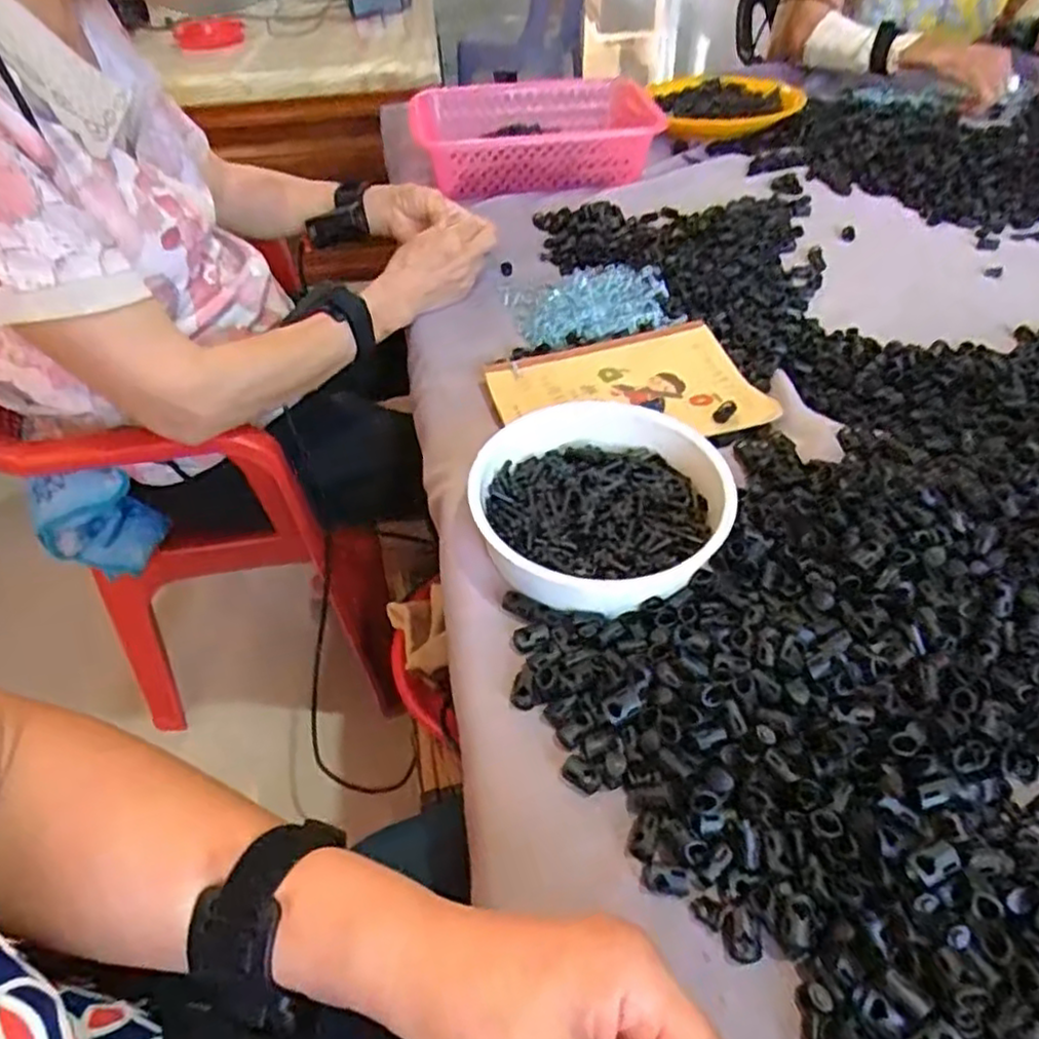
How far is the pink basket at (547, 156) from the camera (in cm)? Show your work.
Edge pixels: (412, 138), (666, 117)
True span ≈ 33.1 cm
Apparent span = sqrt((666 - 412)^2 + (138 - 117)^2) = 255 px
Focal length ≈ 720 px
Depth = focal length * true span / apparent span = 720 * 33.1 / 255 = 93.5 cm
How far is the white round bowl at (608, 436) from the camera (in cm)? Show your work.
Edge pixels: (468, 507), (737, 507)
True span ≈ 17.6 cm
Apparent span = 737 - 468 = 269 px
Depth = focal length * true span / apparent span = 720 * 17.6 / 269 = 47.1 cm
